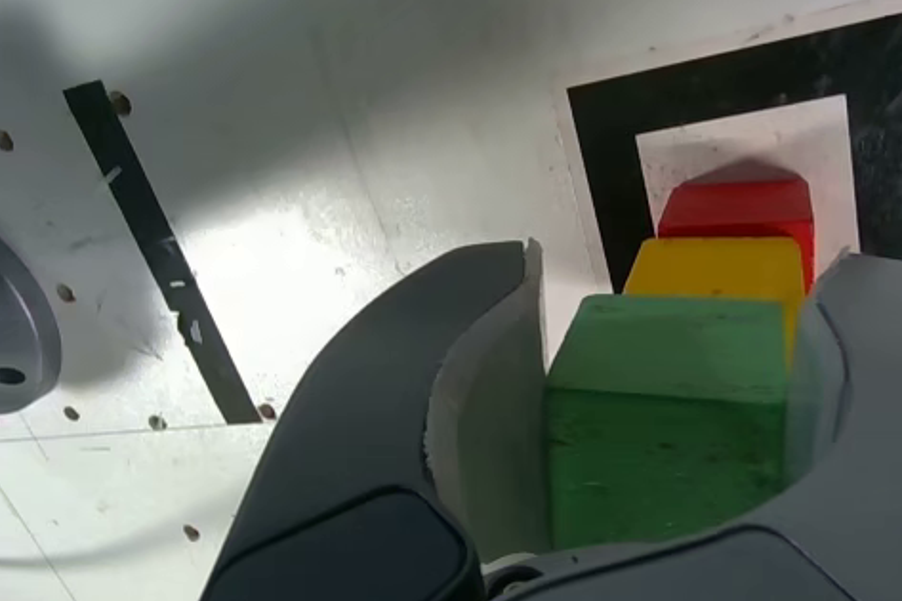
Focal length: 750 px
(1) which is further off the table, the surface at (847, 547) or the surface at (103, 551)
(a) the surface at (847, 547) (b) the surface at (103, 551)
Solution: (a)
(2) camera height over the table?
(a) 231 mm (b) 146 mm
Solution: (a)
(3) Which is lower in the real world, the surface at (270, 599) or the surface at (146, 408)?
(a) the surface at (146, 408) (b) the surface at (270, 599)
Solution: (a)
